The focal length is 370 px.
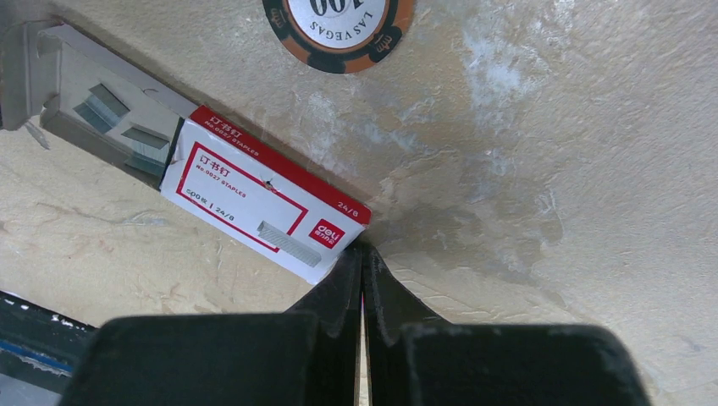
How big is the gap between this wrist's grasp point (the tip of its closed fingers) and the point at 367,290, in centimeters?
4.8

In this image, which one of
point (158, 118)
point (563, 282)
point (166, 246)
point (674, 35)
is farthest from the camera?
point (166, 246)

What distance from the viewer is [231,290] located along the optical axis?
0.595 ft

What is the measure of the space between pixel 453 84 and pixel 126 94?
0.103 meters

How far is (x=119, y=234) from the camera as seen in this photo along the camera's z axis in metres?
0.169

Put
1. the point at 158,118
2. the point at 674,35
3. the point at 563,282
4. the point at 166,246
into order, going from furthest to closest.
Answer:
1. the point at 166,246
2. the point at 563,282
3. the point at 158,118
4. the point at 674,35

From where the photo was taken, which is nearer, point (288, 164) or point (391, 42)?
point (391, 42)

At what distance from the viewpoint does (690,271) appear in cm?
13.1

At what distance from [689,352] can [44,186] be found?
0.288 meters

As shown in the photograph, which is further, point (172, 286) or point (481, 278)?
point (172, 286)

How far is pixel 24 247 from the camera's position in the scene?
0.616 feet

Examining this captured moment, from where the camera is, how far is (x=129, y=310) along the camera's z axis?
0.209m

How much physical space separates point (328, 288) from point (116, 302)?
0.571 feet

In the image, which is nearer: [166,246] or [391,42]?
[391,42]

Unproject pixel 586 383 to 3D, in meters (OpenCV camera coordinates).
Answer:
(0.018, 0.014, 0.030)

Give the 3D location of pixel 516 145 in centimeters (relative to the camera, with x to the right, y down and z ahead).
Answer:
(4.7, -1.9, 11.3)

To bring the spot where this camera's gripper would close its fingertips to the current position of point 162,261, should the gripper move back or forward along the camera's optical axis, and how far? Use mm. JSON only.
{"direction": "forward", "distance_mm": 29}

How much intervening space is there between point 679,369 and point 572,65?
0.156m

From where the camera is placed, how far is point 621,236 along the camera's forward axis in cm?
12.7

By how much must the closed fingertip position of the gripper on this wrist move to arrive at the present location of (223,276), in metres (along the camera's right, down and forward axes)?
(-0.066, 0.007, 0.027)

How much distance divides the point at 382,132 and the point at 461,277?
0.233 ft

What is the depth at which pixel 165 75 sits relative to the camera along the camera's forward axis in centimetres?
11.7

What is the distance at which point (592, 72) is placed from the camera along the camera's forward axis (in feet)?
0.320

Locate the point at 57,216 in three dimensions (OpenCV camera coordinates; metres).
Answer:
(-0.143, 0.004, 0.169)

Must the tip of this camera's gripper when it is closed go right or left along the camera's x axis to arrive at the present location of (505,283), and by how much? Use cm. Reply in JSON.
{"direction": "right", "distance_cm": 5.9}

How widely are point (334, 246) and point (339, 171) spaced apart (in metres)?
0.028

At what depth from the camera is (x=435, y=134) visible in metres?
0.115
